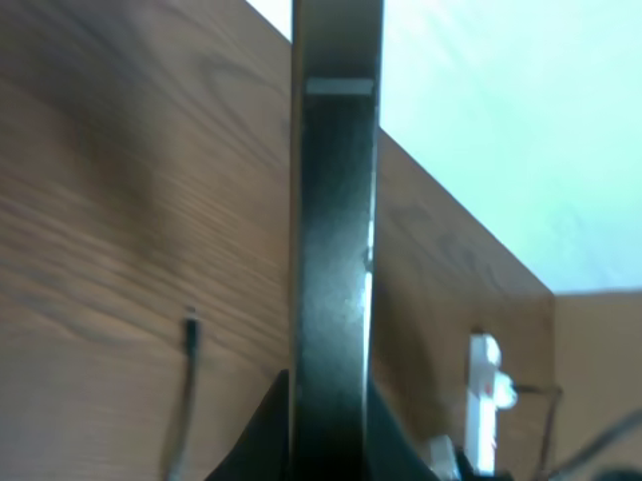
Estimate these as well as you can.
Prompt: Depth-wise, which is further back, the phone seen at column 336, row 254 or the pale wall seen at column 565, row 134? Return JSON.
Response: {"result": "pale wall"}

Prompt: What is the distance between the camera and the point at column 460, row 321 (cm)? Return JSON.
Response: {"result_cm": 69.2}

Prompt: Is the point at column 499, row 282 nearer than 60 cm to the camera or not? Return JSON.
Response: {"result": false}

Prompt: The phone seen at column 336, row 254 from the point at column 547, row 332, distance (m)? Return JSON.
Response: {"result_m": 1.106}

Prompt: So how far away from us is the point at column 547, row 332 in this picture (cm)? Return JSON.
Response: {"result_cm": 100.6}

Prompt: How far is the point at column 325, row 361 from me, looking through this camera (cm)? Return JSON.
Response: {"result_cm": 6.0}

